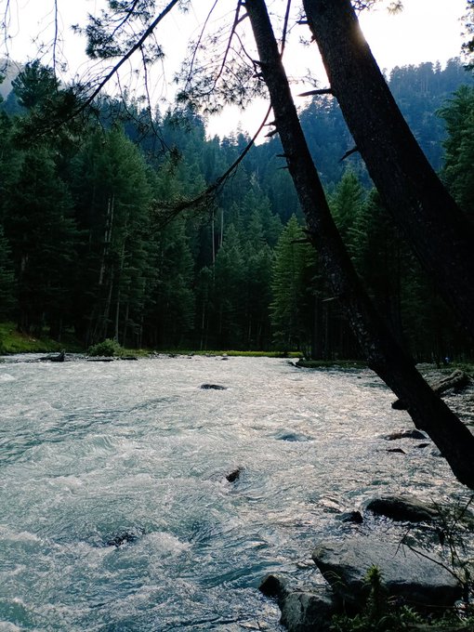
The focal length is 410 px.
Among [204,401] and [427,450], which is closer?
[427,450]

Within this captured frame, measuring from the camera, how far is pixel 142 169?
48.9 meters

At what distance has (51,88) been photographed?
4.75 metres

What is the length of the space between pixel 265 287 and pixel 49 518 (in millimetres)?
60557

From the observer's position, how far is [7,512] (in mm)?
4434

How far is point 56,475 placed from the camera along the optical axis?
219 inches

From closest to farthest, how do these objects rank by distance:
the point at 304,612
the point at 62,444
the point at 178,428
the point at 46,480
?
the point at 304,612 → the point at 46,480 → the point at 62,444 → the point at 178,428

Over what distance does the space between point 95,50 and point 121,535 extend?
5.22m

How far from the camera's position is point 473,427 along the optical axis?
26.6ft

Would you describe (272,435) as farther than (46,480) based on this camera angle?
Yes

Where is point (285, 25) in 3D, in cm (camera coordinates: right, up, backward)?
(43, 255, -357)

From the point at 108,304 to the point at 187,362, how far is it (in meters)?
13.8

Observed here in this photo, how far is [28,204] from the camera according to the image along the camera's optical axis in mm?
34188

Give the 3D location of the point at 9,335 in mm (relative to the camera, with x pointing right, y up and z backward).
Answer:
(-17206, -1513, -30719)

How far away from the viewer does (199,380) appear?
16.8 meters

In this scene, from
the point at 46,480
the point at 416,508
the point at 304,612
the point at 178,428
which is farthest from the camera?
the point at 178,428

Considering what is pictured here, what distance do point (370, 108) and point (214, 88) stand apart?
354 cm

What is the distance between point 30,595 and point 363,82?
14.1ft

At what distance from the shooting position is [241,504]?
4840 mm

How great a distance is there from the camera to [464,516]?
4.40m

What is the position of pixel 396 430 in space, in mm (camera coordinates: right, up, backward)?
(3413, -2458, -8688)

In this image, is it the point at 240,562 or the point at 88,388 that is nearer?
the point at 240,562

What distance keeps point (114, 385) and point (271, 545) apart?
1168 cm
